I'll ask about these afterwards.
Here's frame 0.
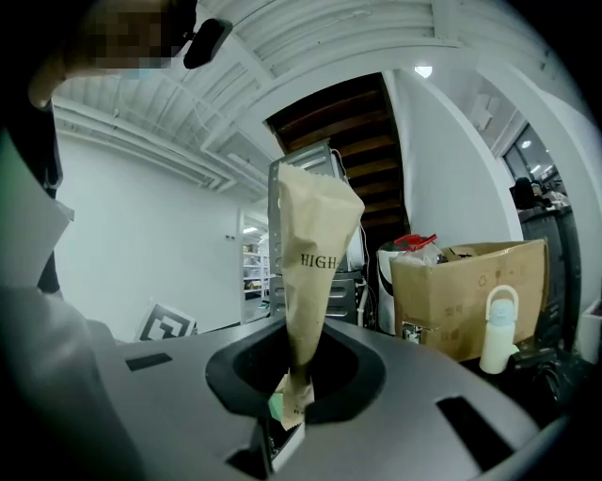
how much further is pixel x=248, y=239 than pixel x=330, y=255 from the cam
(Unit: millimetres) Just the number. 3806
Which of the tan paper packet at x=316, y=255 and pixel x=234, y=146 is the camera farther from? pixel x=234, y=146
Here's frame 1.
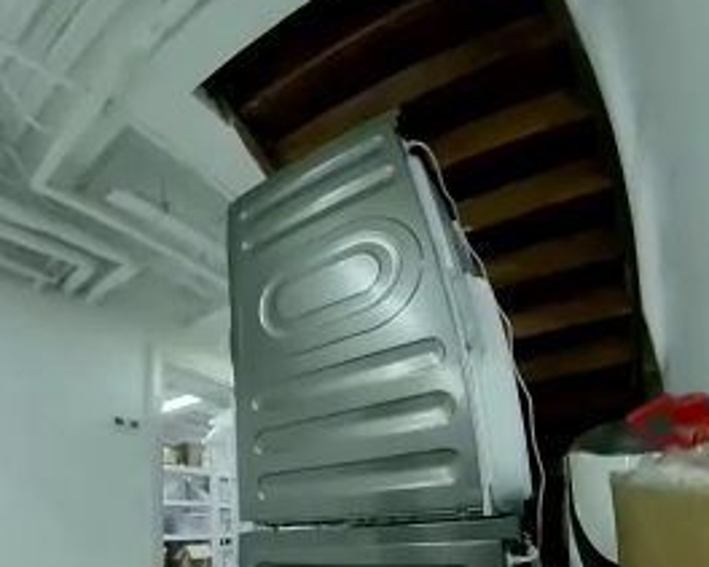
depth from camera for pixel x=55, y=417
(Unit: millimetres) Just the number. 1562
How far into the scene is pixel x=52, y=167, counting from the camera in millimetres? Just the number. 1392
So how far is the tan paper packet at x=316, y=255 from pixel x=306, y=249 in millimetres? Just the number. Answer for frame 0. 5
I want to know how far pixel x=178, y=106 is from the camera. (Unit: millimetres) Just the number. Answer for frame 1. 1471
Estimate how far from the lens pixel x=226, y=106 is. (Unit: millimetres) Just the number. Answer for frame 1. 1607
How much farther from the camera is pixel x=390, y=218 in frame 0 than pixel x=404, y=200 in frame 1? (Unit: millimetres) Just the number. 1024
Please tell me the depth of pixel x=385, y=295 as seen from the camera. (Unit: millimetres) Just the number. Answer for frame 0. 1120
